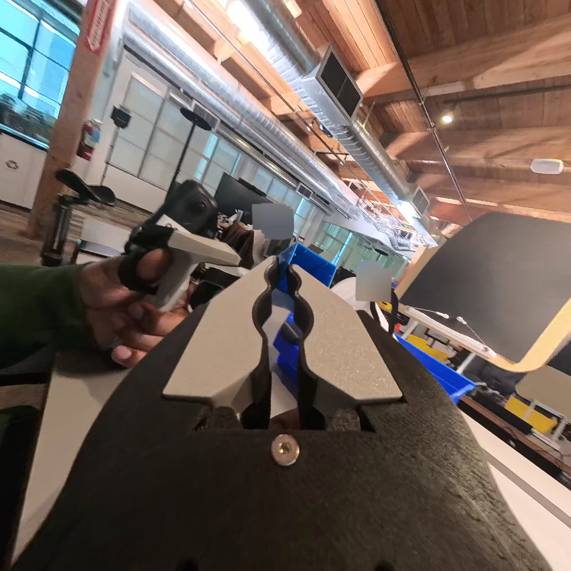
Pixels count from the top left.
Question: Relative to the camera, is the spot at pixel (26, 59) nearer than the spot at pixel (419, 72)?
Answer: no

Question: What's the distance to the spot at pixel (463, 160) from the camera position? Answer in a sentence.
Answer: The z-distance from the camera to the spot at pixel (463, 160) is 3.28 m.

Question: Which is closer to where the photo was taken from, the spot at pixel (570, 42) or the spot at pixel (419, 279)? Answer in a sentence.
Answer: Comparing the spot at pixel (570, 42) with the spot at pixel (419, 279), the nearer to the camera is the spot at pixel (419, 279).

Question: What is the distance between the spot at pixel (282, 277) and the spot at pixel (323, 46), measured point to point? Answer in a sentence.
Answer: The actual distance between the spot at pixel (282, 277) and the spot at pixel (323, 46) is close to 3.25 m.

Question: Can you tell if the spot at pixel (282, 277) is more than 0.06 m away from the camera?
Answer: yes

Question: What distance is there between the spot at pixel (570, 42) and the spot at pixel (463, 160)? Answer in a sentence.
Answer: A straight line from the spot at pixel (570, 42) to the spot at pixel (463, 160) would be 1.61 m long.

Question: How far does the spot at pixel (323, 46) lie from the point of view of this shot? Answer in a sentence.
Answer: In camera coordinates, the spot at pixel (323, 46) has a depth of 2.35 m.

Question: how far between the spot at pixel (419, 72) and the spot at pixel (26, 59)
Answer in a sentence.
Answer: The spot at pixel (419, 72) and the spot at pixel (26, 59) sit about 5.33 m from each other.

